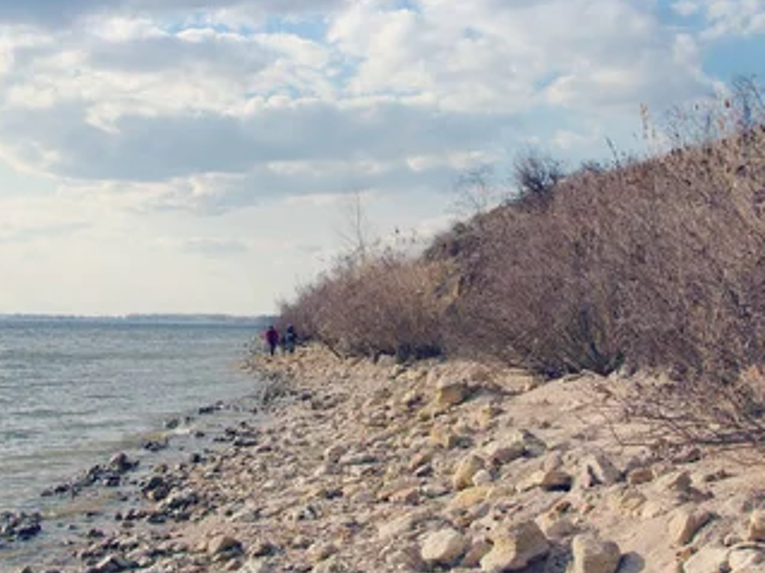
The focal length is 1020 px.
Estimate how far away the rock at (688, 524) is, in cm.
659.0
